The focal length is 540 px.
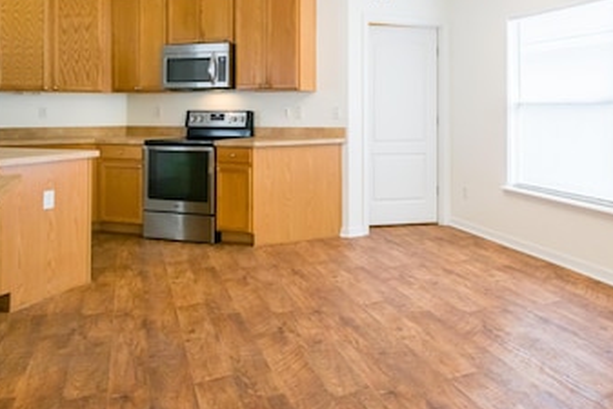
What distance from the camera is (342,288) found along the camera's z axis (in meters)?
3.76

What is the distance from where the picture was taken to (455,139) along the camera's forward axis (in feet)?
17.7

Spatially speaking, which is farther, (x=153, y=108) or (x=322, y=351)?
(x=153, y=108)

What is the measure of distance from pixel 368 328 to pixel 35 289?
6.74 ft

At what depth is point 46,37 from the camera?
536 centimetres

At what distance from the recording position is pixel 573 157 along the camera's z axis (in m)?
3.98

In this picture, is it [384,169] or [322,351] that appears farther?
[384,169]

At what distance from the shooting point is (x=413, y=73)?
5.46 m

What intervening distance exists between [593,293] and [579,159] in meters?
1.11

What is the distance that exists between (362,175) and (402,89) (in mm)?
1014

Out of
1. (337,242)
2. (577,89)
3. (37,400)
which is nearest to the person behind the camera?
(37,400)

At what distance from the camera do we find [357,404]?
7.41 feet

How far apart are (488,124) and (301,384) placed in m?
3.34

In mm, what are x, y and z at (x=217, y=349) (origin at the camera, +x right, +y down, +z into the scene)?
(-414, 708, 2868)

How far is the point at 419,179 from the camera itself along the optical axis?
222 inches

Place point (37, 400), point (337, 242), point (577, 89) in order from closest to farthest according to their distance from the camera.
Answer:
point (37, 400) → point (577, 89) → point (337, 242)

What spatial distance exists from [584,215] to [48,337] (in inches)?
137

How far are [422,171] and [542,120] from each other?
1.57 m

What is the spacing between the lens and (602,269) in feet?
11.9

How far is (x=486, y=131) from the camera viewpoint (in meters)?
4.92

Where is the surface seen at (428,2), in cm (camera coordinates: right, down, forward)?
(125, -206, 530)

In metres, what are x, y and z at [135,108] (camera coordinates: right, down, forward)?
(-1.71, -1.01, 5.91)

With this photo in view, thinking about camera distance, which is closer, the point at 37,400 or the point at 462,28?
the point at 37,400
